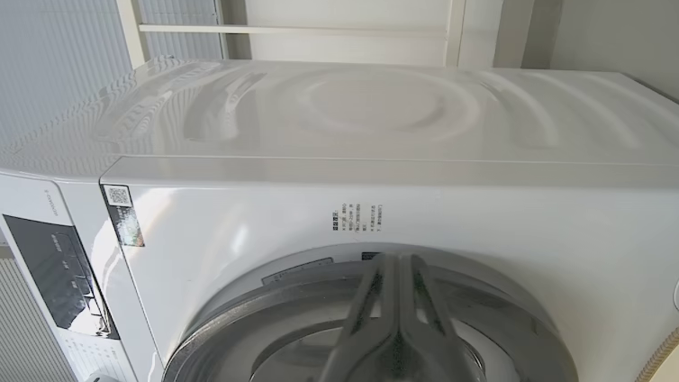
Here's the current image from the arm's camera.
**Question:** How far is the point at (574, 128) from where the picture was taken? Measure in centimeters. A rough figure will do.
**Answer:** 47 centimeters

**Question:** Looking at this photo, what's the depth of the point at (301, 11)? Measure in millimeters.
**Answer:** 1100 millimeters

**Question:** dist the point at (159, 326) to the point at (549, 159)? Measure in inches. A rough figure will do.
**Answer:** 17 inches

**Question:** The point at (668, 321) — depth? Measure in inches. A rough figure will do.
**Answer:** 17 inches

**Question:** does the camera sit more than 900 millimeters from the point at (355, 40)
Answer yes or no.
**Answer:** yes

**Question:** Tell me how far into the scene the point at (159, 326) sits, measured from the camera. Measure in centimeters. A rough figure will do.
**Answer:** 48 centimeters

